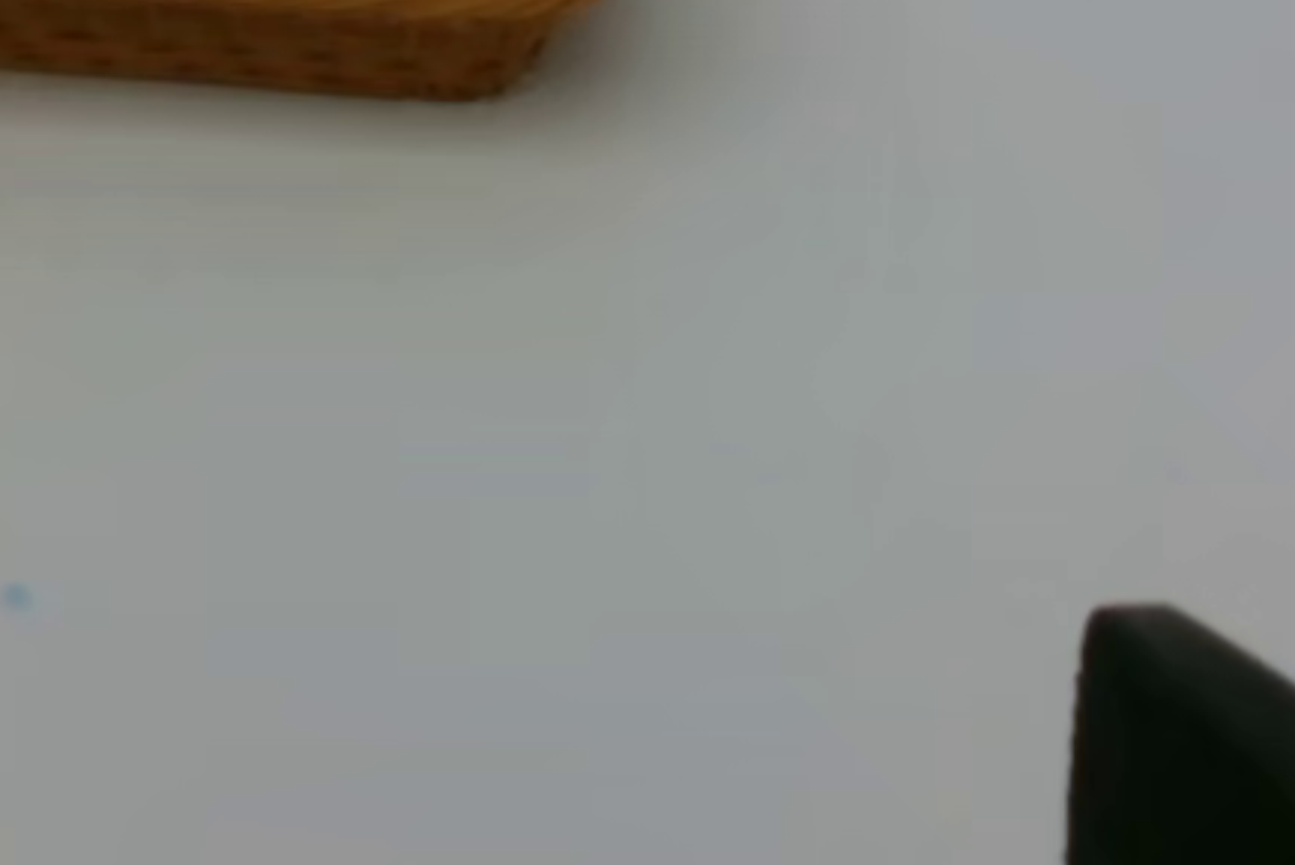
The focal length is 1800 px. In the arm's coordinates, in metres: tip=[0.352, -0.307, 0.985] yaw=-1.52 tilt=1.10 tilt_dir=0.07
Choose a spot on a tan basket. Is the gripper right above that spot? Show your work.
Tan basket: pixel (160, 25)
Where the gripper would land: below the image
Error right in the image ~ -0.078 m
Error up in the image ~ 0.331 m
Image right, in the arm's axes = (cos(yaw), sin(yaw)) = (cos(-1.52), sin(-1.52)) = (0.051, -0.999)
Image up, in the arm's axes = (-sin(yaw), cos(yaw)) = (0.999, 0.051)
Move = error right * image right + error up * image up = -0.078 * (0.051, -0.999) + 0.331 * (0.999, 0.051) = (0.327, 0.095) m
New position = tip + move = (0.352, -0.307) + (0.327, 0.095) = (0.679, -0.212) m
Distance to move = sqrt(0.327**2 + 0.095**2) = 0.341 m
Lined up (within 0.02 m)? 0.341 >= 0.02, so no
